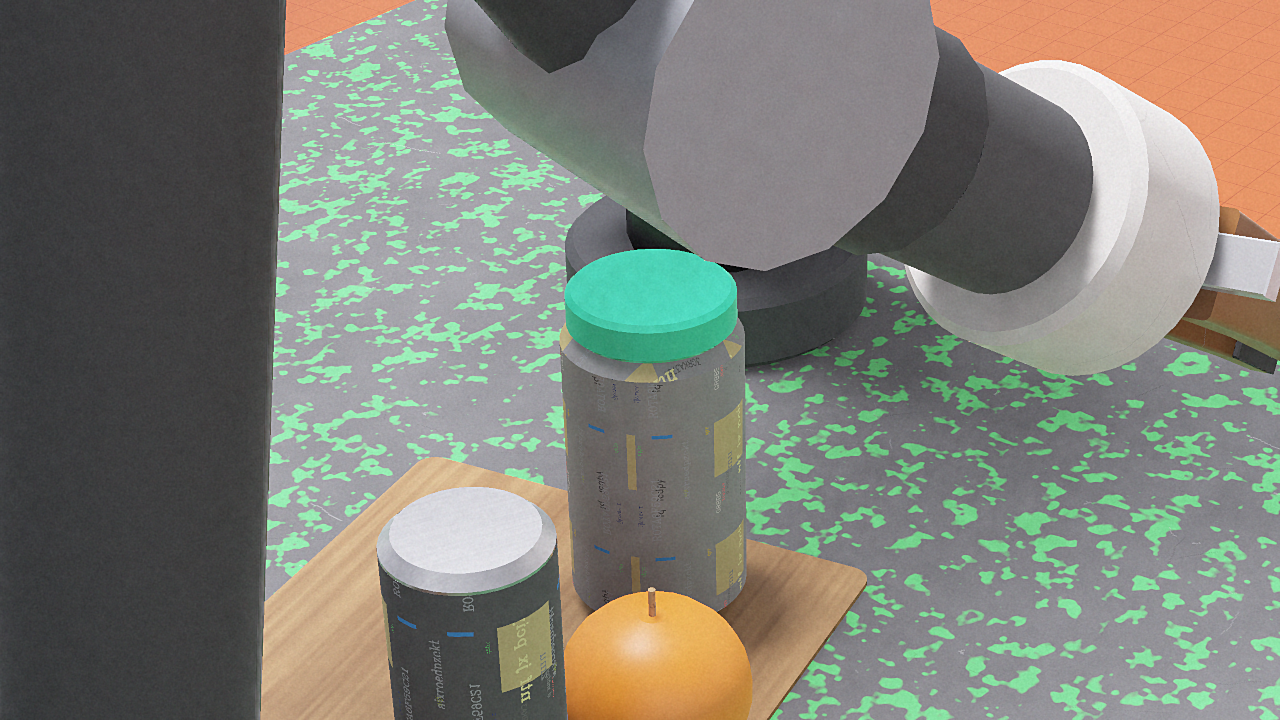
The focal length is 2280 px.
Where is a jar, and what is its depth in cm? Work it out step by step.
Pixel: (655, 428)
Opposite edges: (564, 431), (745, 429)
Size in pixels = sqrt((745 - 564)^2 + (431 - 429)^2) = 181 px
Actual size ≈ 6.5 cm
Depth = focal length * actual size / size in pixels = 2280 * 6.5 / 181 = 81.9 cm
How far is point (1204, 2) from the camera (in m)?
3.298
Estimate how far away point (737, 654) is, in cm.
75.6
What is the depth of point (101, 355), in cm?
41.6
